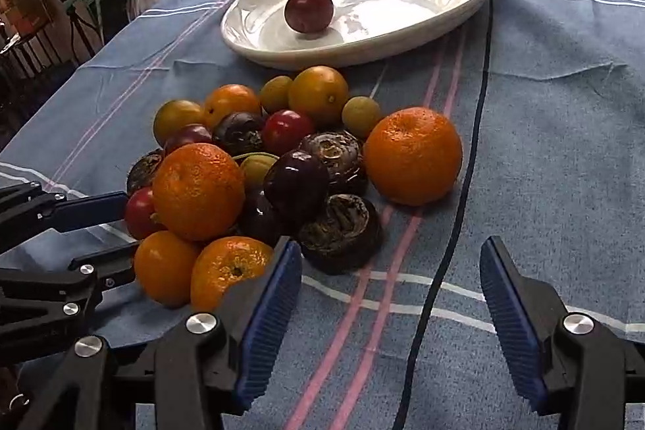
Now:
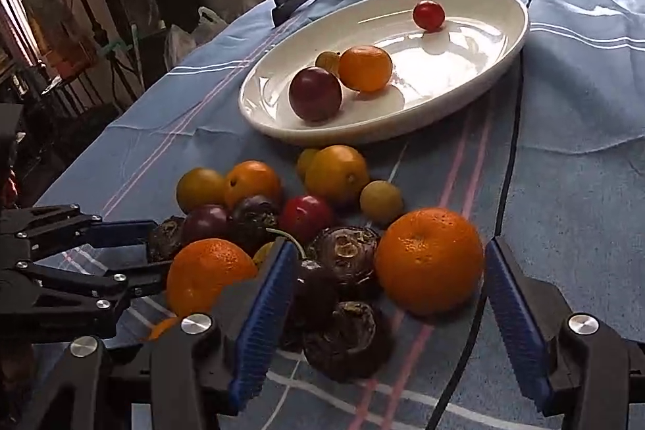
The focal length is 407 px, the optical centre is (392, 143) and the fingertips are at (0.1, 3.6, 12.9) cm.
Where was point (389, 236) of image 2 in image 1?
[374, 133]
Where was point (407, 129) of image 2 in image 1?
[388, 52]
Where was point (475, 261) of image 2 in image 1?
[457, 156]
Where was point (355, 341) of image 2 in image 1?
[350, 227]
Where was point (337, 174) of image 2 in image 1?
[318, 94]
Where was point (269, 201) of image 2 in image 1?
[253, 118]
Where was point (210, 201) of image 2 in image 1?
[191, 122]
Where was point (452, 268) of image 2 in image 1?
[436, 155]
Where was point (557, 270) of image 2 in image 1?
[530, 168]
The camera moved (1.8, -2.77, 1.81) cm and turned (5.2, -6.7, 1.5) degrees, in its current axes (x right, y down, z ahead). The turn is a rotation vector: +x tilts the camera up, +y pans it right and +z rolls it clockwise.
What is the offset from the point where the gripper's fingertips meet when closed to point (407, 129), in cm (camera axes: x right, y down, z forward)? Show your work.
Match in image 1: (388, 52)
Lens distortion: small
With the camera's turn undone = (388, 52) rotated by (-5.2, 6.7, -1.5) degrees = (434, 89)
Disparity in y = 89 - 129 = -40 px
Pixels from centre = 89 - 143 = -54 px
Depth = (focal length × move down - pixels from centre × move ahead) / disparity = (407 × (-2.77) - (-54) × 1.81) / (-40) = (-1127.39 - (-97.74)) / (-40) = -1029.65 / (-40) = 25.7 cm
Right of the camera = (x - centre x) × depth / focal length = (407 - 392) × 25.7 / 407 = 0.9 cm
Down from the camera = (y - centre y) × depth / focal length = (129 - 143) × 25.7 / 407 = -0.9 cm
Offset = (right, down, depth) - fingertips = (0.9, -0.9, 25.7) - (0.1, 3.6, 12.9) = (0.8, -4.5, 12.8) cm
Is that point where the fingertips would close? no
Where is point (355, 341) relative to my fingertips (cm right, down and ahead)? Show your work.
Match in image 1: (350, 227)
Lens distortion: too large to triangulate
Depth by eye ≈ 14.6 cm
Right of the camera ≈ -1.5 cm
Down from the camera ≈ 7.8 cm
Offset = (right, down, depth) - fingertips = (-1.5, 7.8, 14.6) - (0.1, 3.6, 12.9) = (-1.6, 4.2, 1.7) cm
Is that point where the fingertips would close? no
